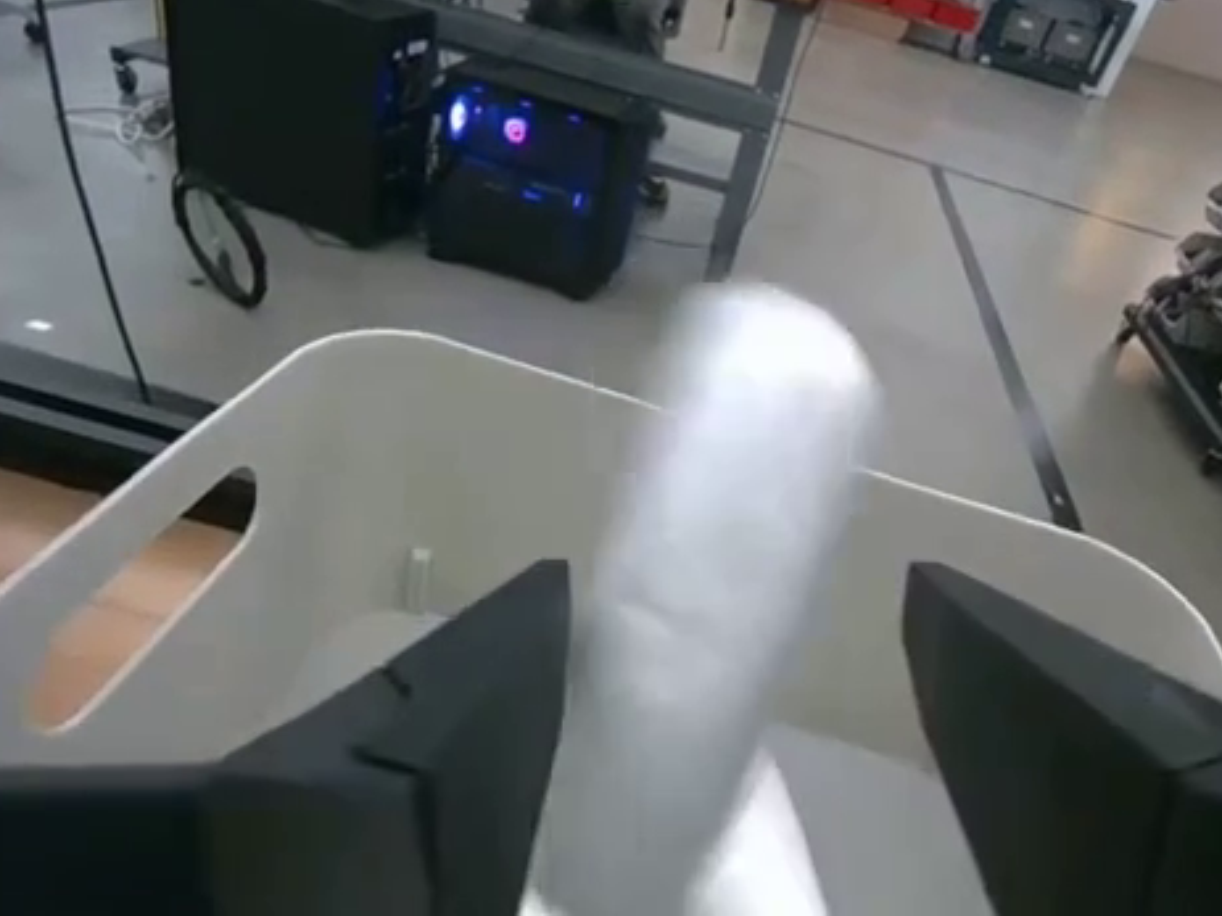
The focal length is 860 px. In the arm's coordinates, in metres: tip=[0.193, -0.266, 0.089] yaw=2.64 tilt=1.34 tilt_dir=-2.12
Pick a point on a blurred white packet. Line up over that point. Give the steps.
Blurred white packet: at (719, 574)
Going straight down, the gripper lands at: (753, 589)
Offset right in the image ≈ -0.005 m
Offset up in the image ≈ 0.001 m
Image right, in the arm's axes = (cos(yaw), sin(yaw)) = (cos(2.64), sin(2.64)) = (-0.877, 0.481)
Image up, in the arm's axes = (-sin(yaw), cos(yaw)) = (-0.481, -0.877)
Move = offset right × image right + offset up × image up = -0.005 × (-0.877, 0.481) + 0.001 × (-0.481, -0.877) = (0.004, -0.003) m
New position = tip + move = (0.193, -0.266) + (0.004, -0.003) = (0.197, -0.269) m
Distance to move = √(0.004² + (-0.003)²) = 0.005 m
Lined up already (within 0.02 m)? 0.005 < 0.02, so yes
